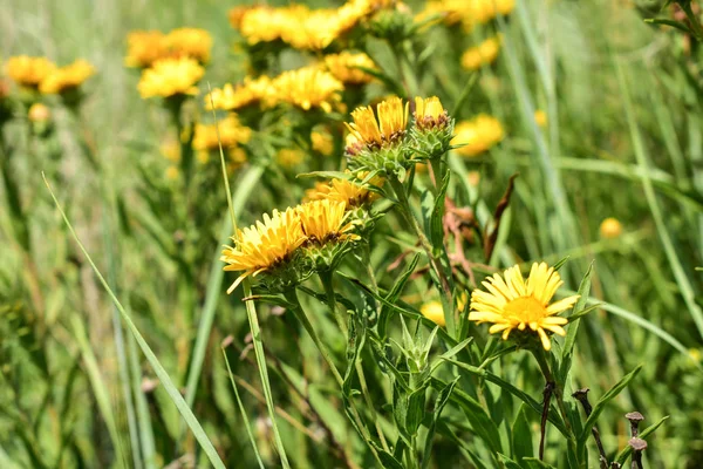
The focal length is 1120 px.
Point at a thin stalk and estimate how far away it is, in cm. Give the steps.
Pixel: (253, 315)
Opposite edges: (207, 83), (285, 467)
Span in the image = √((285 - 207)² + (467 - 83)²) = 392 px
Real span ≈ 12.3 cm
Distance = focal length × real span / span in the image = 1120 × 12.3 / 392 = 35.1 cm
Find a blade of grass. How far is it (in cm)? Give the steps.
Pixel: (216, 286)
Opposite edges: (185, 401), (253, 167)
Span in the image = √((253 - 185)² + (401 - 167)²) = 244 px
Real span ≈ 9.7 cm
Distance = focal length × real span / span in the image = 1120 × 9.7 / 244 = 44.5 cm
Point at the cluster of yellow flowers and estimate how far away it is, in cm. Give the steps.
Pixel: (286, 237)
Opposite edges: (224, 262), (346, 211)
Span in the image = √((346 - 224)² + (262 - 211)²) = 132 px
Real span ≈ 4.0 cm
Distance = focal length × real span / span in the image = 1120 × 4.0 / 132 = 33.9 cm
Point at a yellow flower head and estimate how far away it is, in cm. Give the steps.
Pixel: (521, 303)
Opposite edges: (471, 301), (574, 303)
Span in the image = √((574 - 471)² + (303 - 301)²) = 103 px
Real span ≈ 2.9 cm
Distance = focal length × real span / span in the image = 1120 × 2.9 / 103 = 31.5 cm
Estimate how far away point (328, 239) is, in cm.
34.3
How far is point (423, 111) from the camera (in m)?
0.355
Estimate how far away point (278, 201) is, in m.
0.581
